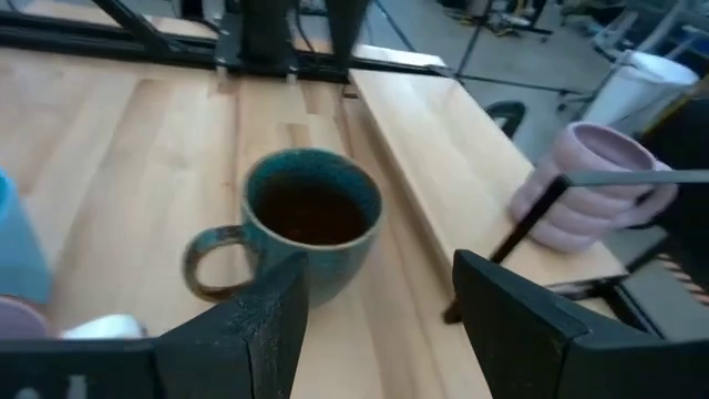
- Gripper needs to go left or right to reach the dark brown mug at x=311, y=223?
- Left, judging by the image.
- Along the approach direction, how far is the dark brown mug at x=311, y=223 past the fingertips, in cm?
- About 18.7 cm, forward only.
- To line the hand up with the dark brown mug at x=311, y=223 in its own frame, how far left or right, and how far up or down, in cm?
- The gripper should go 4.5 cm left and 7.0 cm down.
